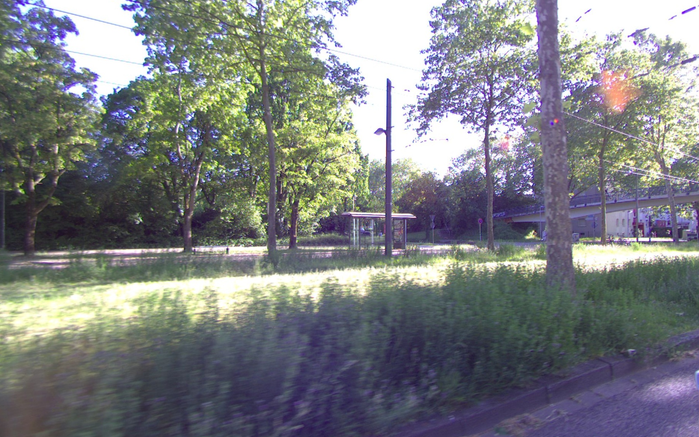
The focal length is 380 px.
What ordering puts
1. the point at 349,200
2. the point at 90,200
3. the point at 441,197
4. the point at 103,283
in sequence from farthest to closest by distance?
the point at 441,197
the point at 349,200
the point at 90,200
the point at 103,283

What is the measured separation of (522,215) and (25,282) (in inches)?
2318

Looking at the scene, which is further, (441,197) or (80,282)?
(441,197)

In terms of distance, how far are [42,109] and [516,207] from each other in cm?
6054

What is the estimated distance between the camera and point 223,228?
3091 cm

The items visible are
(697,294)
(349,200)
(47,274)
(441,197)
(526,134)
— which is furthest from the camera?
(441,197)

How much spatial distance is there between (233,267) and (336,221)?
1153 inches

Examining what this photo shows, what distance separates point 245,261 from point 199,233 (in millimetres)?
19727

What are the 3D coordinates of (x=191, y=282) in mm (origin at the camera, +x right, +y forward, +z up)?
(-3485, 8291, -1363)

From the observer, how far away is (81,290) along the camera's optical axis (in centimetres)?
774

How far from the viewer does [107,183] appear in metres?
25.3

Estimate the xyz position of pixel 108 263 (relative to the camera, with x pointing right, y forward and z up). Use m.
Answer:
(-7.32, 11.40, -1.30)

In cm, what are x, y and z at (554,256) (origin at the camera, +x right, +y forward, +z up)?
(274, 503, -48)

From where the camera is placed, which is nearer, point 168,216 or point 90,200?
point 90,200

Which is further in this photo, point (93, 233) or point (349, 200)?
point (349, 200)

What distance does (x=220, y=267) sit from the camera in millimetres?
11335

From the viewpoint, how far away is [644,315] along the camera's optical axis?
5.02 meters

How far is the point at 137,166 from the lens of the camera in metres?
20.7

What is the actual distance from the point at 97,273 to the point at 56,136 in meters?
14.4

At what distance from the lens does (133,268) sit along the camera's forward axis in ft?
34.6

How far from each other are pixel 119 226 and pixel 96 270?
19.3m

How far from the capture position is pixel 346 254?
15.3m

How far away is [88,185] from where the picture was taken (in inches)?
1072
